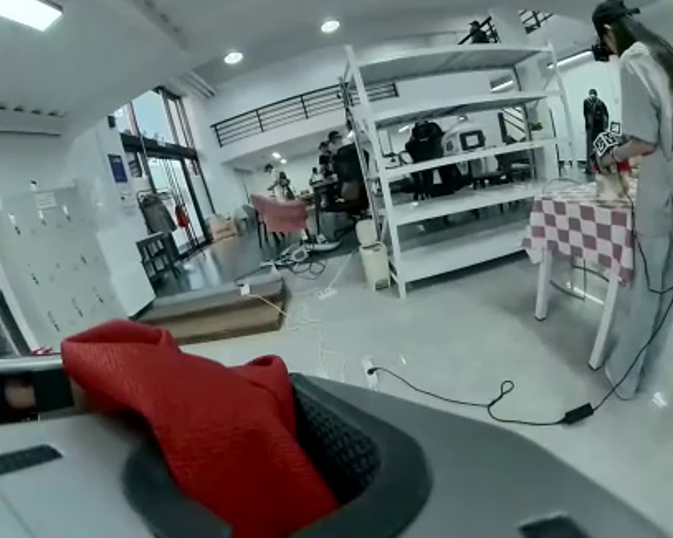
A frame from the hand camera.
> Say the depth of pixel (488, 313). Reply in plain English.
Around 1.62 metres.
> How far does the camera sit from pixel (276, 81)? Reply in plain English.
4.13 metres or so.
> From where this photo was taken, how far away is pixel (473, 278)? Reply in plain English.
It's roughly 2.09 metres from the lens.
> What's the additional depth of pixel (437, 187) compared with pixel (485, 408)? Reply in plain English.
Around 1.56 metres deeper.
> If I'm looking through this camera, how far away is pixel (326, 235)? Reply in plain English.
It's 2.90 metres away.
> How much distance separates the camera from pixel (68, 194)? Reply in plain English.
It's 1.52 metres away.
